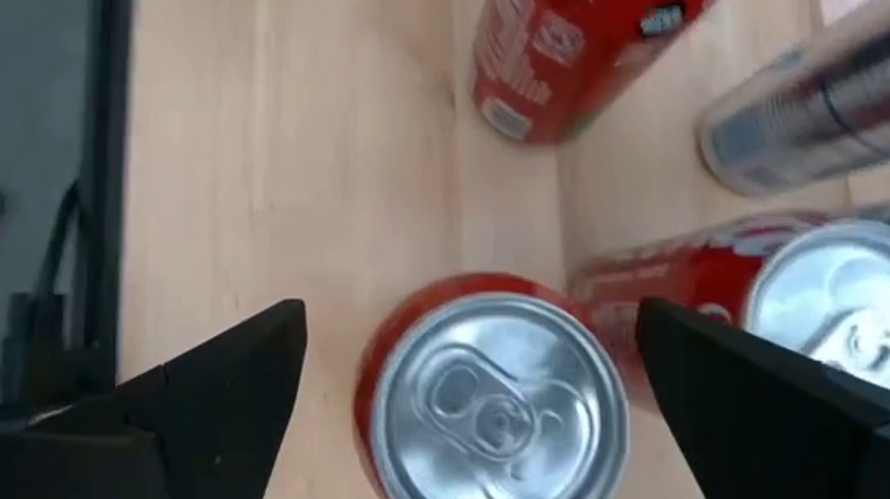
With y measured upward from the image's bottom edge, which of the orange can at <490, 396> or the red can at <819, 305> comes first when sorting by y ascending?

the orange can

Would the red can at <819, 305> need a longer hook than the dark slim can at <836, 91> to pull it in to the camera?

no

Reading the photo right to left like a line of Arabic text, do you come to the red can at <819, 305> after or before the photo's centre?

before

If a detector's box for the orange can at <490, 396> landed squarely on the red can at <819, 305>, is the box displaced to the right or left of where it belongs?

right

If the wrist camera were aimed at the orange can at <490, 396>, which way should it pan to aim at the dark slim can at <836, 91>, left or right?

right

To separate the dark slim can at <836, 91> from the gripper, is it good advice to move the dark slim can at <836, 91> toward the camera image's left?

no

